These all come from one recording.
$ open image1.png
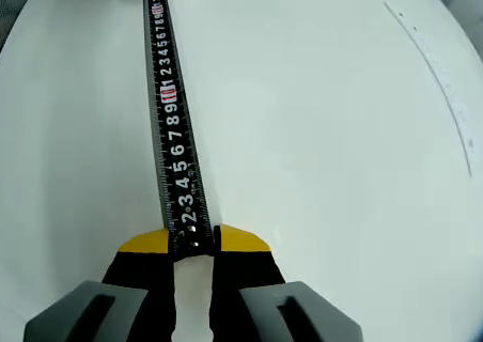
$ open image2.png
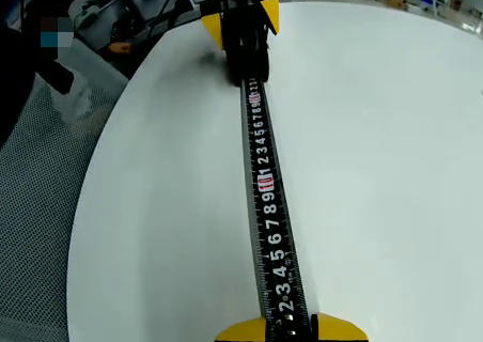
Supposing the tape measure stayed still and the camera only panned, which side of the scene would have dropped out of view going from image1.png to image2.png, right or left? Right
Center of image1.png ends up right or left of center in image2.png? Right
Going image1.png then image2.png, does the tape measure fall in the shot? Yes
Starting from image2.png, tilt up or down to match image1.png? Down
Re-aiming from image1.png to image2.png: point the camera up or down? Up
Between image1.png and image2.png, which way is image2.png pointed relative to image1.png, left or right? Left
